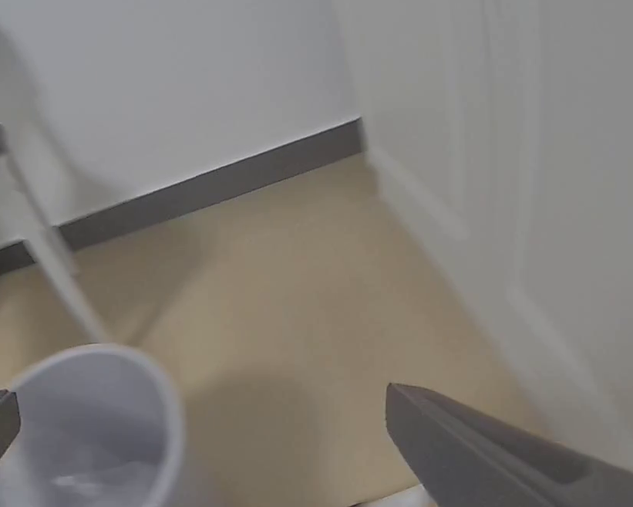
From where the picture was taken, point column 446, row 197 is about twenty-one inches away.
Looking through the camera, point column 174, row 346 is about twenty-six inches away.
The estimated depth of point column 311, row 336 from the camera is twenty-five inches.
From the lens, point column 214, row 410 is about twenty-two inches away.
In camera coordinates, point column 285, row 255 has a depth of thirty-two inches.
Point column 193, row 257 lies at roughly thirty-four inches from the camera.
Straight-line distance, point column 446, row 197 to point column 311, row 336: eleven inches.
